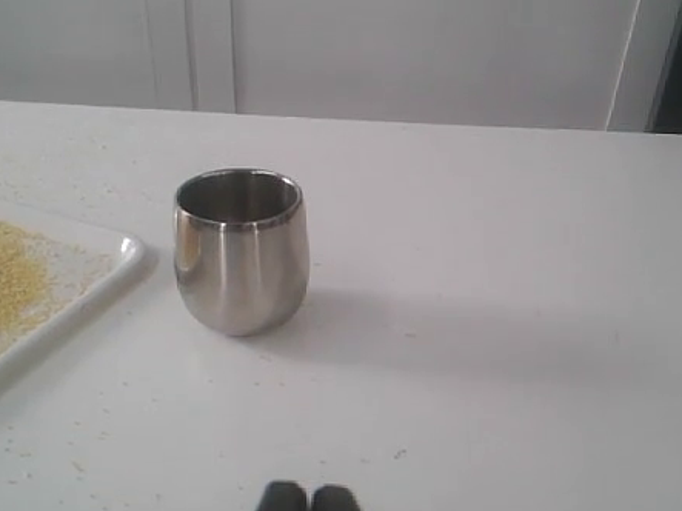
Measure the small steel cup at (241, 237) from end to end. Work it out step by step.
Physical size: about 10.4 cm
Opposite edges: (241, 170), (241, 336)
Size in the image = 336 - 170 = 166 px
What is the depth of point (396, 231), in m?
0.577
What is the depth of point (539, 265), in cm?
53.2
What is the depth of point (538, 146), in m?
0.712
